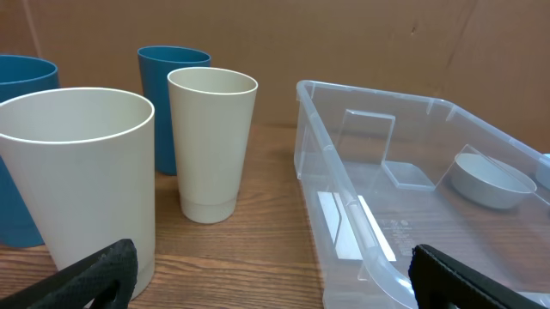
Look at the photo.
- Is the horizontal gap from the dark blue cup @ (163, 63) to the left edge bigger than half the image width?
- no
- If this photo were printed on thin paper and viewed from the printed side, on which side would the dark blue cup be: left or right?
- left
